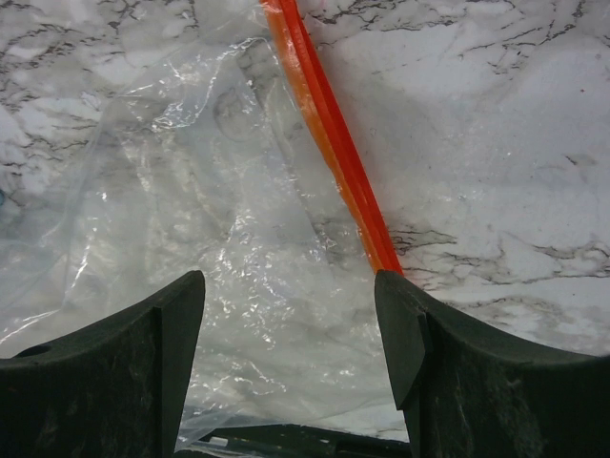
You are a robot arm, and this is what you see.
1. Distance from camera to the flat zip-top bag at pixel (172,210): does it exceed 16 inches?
no
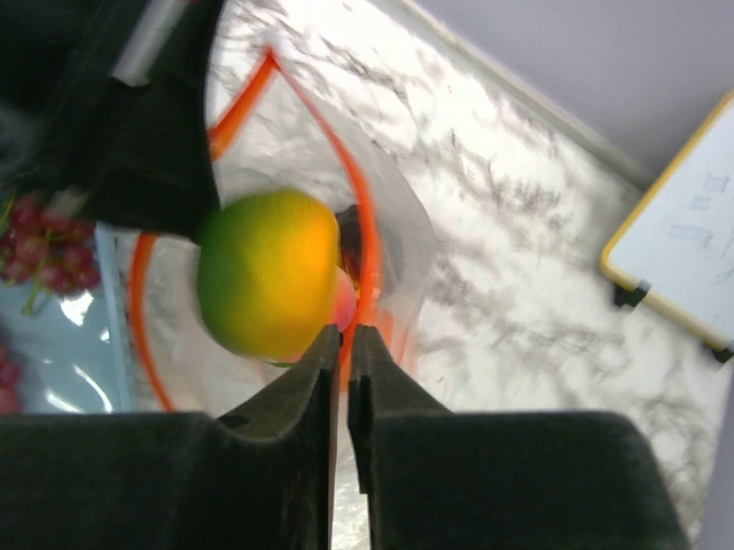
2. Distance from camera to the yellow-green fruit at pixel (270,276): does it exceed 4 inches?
yes
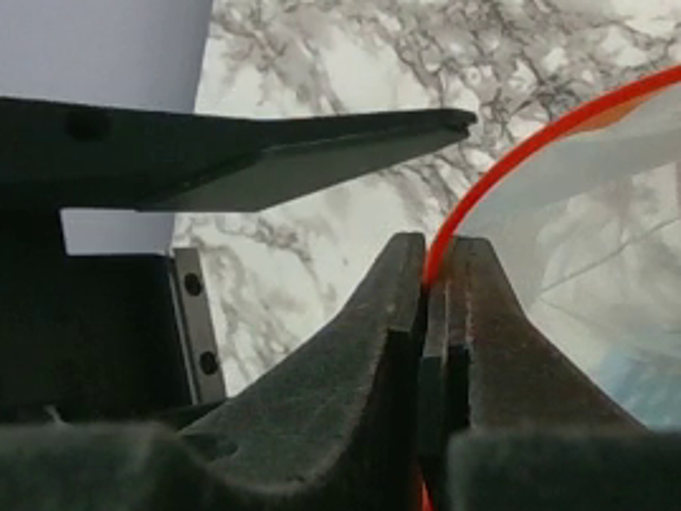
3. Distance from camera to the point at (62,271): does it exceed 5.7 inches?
yes
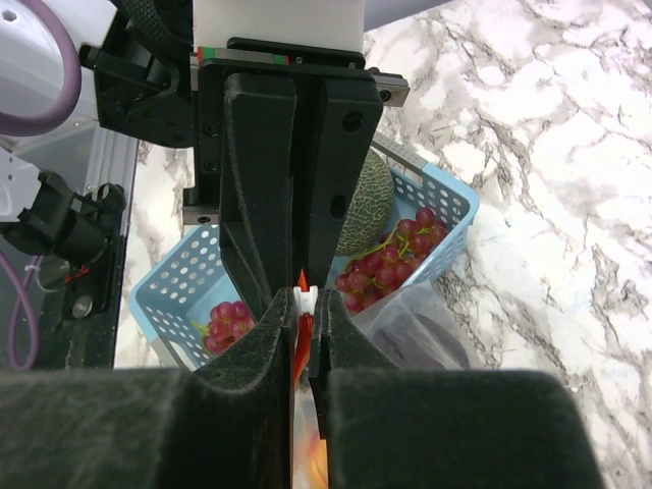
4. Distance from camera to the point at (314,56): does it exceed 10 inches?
no
